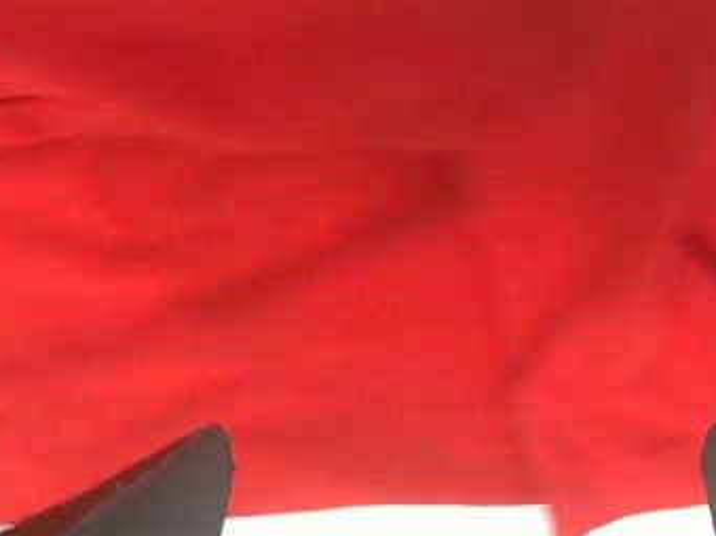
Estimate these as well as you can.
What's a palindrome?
It's a word or phrase that reads the same forwards and backwards, like "level".
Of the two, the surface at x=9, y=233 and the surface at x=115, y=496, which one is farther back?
surface at x=9, y=233
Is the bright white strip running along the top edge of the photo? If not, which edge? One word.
Bottom
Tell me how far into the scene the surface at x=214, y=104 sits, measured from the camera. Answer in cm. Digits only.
19.0
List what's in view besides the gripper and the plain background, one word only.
Cloth
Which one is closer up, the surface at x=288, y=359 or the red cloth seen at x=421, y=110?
red cloth seen at x=421, y=110
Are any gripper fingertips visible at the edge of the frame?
Yes, near the bottom corners.
